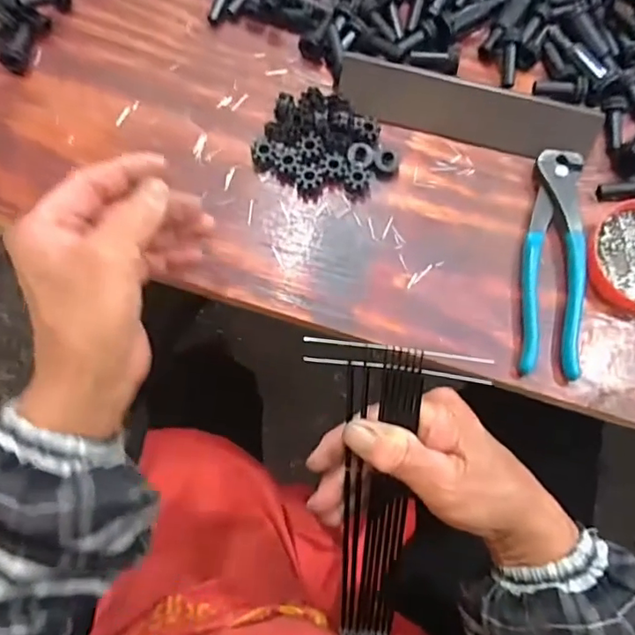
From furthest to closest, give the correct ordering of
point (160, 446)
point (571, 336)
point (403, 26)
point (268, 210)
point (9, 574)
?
point (160, 446) → point (403, 26) → point (268, 210) → point (571, 336) → point (9, 574)

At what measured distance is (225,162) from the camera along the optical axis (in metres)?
0.413

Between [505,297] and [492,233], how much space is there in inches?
1.96

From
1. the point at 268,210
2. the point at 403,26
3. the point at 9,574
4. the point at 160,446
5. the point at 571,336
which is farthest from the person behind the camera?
the point at 160,446

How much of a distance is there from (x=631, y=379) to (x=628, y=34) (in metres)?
0.279

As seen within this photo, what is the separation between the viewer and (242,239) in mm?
395

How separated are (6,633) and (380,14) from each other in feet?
1.549

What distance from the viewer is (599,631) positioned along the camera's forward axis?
0.262m

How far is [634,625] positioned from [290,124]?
0.377m

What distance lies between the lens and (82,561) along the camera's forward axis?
0.280 m

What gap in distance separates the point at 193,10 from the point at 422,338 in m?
0.320

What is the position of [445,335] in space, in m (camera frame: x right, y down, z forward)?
(0.088, 0.014, 0.370)

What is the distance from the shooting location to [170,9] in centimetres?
46.1

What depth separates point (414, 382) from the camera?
0.284 meters

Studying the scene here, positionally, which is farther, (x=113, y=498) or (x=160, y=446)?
(x=160, y=446)

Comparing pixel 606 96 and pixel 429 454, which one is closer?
pixel 429 454

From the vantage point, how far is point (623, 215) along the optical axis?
39.4 centimetres

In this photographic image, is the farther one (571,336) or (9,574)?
(571,336)

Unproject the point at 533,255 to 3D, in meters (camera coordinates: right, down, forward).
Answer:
(0.151, -0.041, 0.377)

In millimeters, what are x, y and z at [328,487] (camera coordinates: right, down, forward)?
(7, 103, 318)

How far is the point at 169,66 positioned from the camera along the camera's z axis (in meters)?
0.445

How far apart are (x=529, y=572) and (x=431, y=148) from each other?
11.82 inches

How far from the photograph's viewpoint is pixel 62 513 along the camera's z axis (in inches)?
10.05
